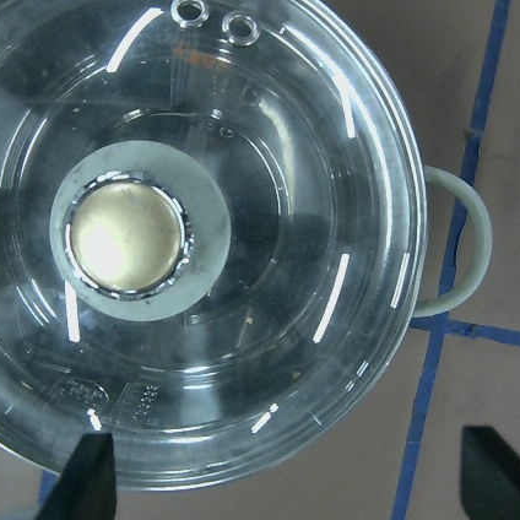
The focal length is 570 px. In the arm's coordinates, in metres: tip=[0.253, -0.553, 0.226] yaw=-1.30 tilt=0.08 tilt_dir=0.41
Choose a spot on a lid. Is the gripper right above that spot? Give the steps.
Lid: at (150, 201)
Going straight down, the gripper lands at: (267, 335)
Offset right in the image: about -0.043 m
Offset up in the image: about 0.070 m
Image right, in the arm's axes = (cos(yaw), sin(yaw)) = (cos(-1.30), sin(-1.30)) = (0.267, -0.964)
Image up, in the arm's axes = (-sin(yaw), cos(yaw)) = (0.964, 0.267)
Move = offset right * image right + offset up * image up = -0.043 * (0.267, -0.964) + 0.070 * (0.964, 0.267) = (0.056, 0.060) m
New position = tip + move = (0.253, -0.553) + (0.056, 0.060) = (0.309, -0.493) m
Distance to move = sqrt(0.056^2 + 0.060^2) = 0.082 m
Lined up (within 0.02 m)? 0.082 >= 0.02, so no
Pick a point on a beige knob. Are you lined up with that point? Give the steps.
Beige knob: at (125, 228)
Going straight down, the gripper lands at: (267, 335)
Offset right in the image: about -0.050 m
Offset up in the image: about 0.062 m
Image right, in the arm's axes = (cos(yaw), sin(yaw)) = (cos(-1.30), sin(-1.30)) = (0.267, -0.964)
Image up, in the arm's axes = (-sin(yaw), cos(yaw)) = (0.964, 0.267)
Move = offset right * image right + offset up * image up = -0.050 * (0.267, -0.964) + 0.062 * (0.964, 0.267) = (0.046, 0.065) m
New position = tip + move = (0.253, -0.553) + (0.046, 0.065) = (0.299, -0.488) m
Distance to move = sqrt(0.046^2 + 0.065^2) = 0.080 m
Lined up (within 0.02 m)? 0.080 >= 0.02, so no
